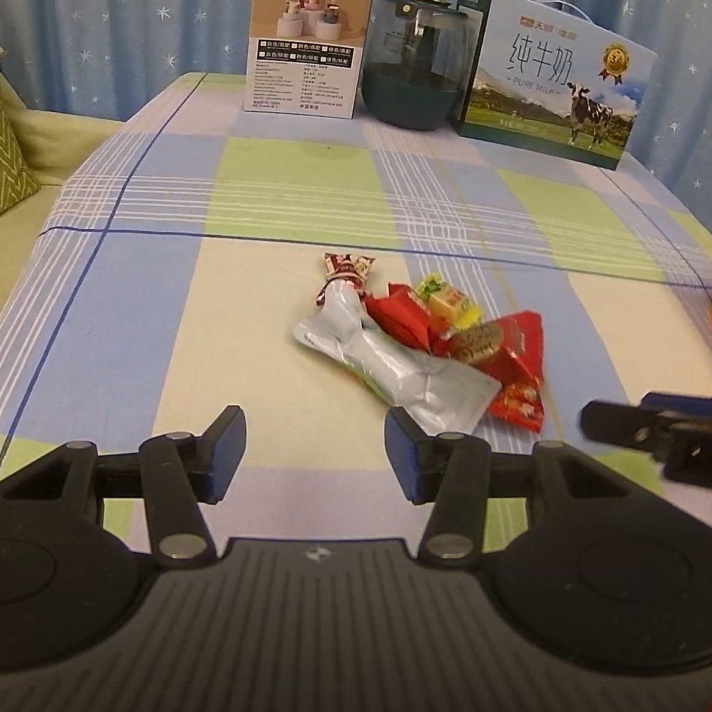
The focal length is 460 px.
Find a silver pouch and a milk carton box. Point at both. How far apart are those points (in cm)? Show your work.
Silver pouch: at (393, 368), depth: about 23.1 cm
Milk carton box: at (552, 81), depth: about 48.6 cm
Offset across the image: about 42.0 cm
Depth offset = 48.6 - 23.1 = 25.5 cm
Total distance = sqrt(offset across the image^2 + depth offset^2) = sqrt(42.0^2 + 25.5^2) = 49.1 cm
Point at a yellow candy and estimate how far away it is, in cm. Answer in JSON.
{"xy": [451, 301], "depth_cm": 28.8}
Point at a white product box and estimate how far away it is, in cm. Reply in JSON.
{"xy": [308, 38], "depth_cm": 45.8}
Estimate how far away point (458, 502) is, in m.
0.072
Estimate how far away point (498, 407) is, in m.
0.225
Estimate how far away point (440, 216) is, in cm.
38.1
